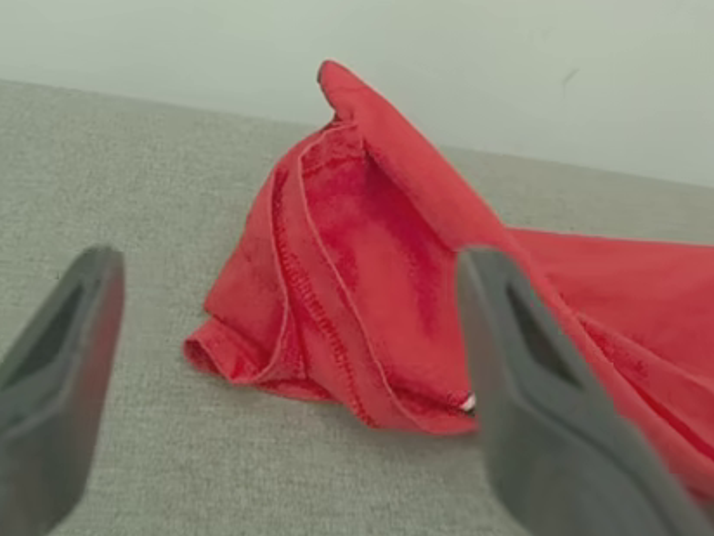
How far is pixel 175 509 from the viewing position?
0.261 meters

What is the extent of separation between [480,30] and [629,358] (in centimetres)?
41.9

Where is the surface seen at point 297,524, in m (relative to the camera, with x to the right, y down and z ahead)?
(-0.019, 0.078, 0.265)

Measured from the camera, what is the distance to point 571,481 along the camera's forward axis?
0.076m

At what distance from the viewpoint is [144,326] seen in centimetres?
31.4

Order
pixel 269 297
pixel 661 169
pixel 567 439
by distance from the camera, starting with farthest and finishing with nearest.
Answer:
pixel 661 169, pixel 269 297, pixel 567 439

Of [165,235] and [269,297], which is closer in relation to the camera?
[269,297]

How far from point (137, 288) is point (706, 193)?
365mm

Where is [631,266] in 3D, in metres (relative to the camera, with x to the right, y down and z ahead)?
(0.112, -0.001, 0.361)

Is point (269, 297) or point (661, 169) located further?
point (661, 169)

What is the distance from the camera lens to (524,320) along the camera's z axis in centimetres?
9.3

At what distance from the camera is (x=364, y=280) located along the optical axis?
1.025 feet

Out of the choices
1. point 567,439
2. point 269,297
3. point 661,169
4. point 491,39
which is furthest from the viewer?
point 661,169

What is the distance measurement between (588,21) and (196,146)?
0.372m

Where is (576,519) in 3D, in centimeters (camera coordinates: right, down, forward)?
(1.8, 2.1, 7.5)

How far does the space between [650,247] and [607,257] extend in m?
0.023

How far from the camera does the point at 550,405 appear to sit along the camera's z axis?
0.081m

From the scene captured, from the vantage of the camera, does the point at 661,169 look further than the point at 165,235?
Yes

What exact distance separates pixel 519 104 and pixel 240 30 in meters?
0.238

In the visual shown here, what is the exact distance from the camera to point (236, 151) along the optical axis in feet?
1.457

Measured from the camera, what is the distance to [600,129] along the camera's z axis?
72.7 centimetres

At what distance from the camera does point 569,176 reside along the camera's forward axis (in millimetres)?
517

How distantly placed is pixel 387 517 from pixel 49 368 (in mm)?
206
